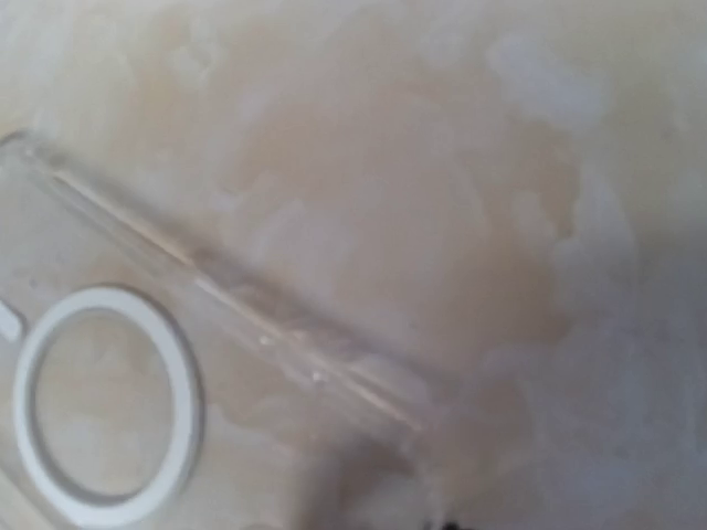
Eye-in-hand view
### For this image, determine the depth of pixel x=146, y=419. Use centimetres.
11.7 cm

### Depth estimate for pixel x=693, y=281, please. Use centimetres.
8.8 cm

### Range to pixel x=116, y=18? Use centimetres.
13.6 cm

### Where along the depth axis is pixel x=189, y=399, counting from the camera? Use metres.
0.114 m

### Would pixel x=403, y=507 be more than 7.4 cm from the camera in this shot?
yes

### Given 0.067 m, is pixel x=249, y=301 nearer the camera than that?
no

